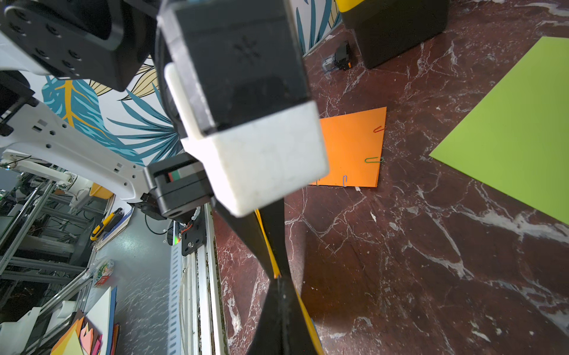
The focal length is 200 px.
### Suppose the lime green document at x=506, y=145 stays put and the orange document at x=352, y=132 gets nudged away from it. Seen from the camera, does the orange document at x=352, y=132 slide left or right? Format: JSON
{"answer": "left"}

### Which side of the lime green document at x=506, y=145, right or left in the camera view, faces away from the orange document at x=352, y=132? Format: JSON
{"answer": "right"}

### Starting at the camera, which would the arm touch after the shorter straight move, the orange document at x=352, y=132 or the lime green document at x=506, y=145? Format: JSON
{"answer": "the lime green document"}

